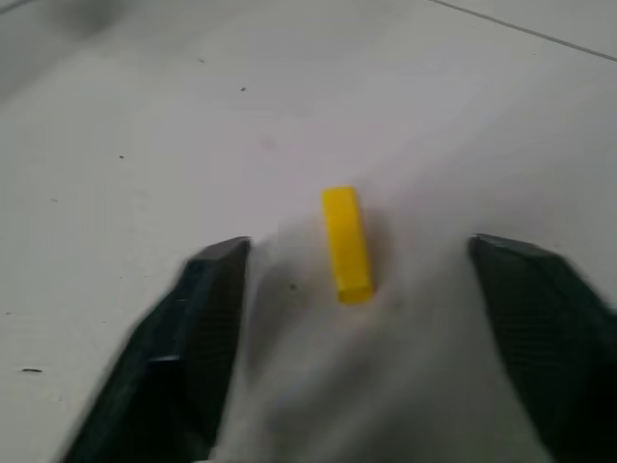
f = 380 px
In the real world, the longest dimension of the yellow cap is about 1.3 in.
